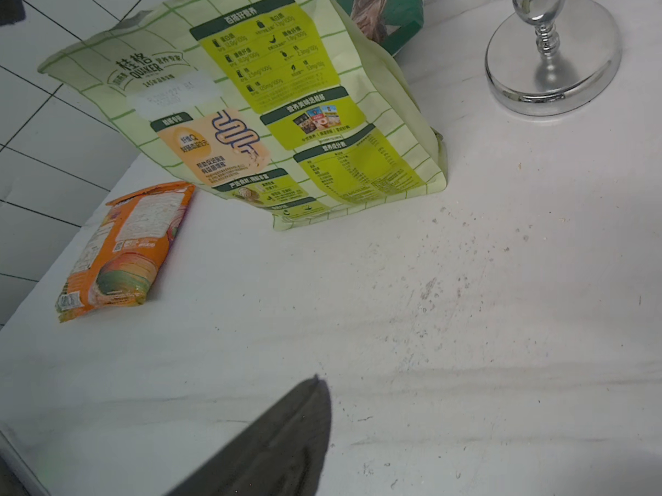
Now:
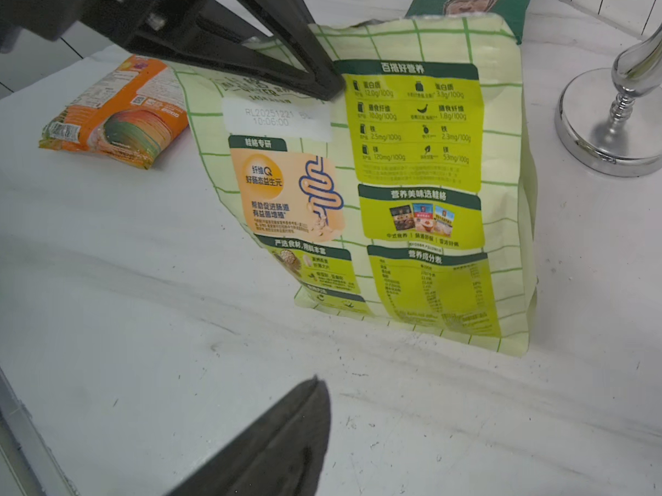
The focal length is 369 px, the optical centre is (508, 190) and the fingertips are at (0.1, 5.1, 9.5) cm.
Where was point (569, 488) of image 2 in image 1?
[597, 459]
